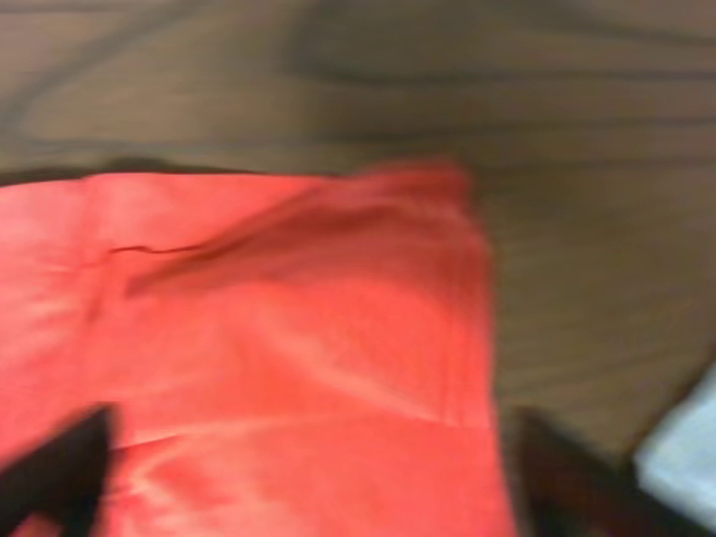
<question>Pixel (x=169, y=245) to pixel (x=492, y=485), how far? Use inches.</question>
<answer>approximately 6.4 in</answer>
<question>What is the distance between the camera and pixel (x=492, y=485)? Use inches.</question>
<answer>approximately 7.8 in</answer>
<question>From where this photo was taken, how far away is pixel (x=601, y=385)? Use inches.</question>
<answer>approximately 7.8 in</answer>
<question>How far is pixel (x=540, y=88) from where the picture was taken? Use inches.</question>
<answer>approximately 7.7 in</answer>
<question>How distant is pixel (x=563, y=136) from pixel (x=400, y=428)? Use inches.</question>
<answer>approximately 5.2 in</answer>
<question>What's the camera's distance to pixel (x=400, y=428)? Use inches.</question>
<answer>approximately 7.8 in</answer>
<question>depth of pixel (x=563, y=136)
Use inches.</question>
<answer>approximately 7.8 in</answer>
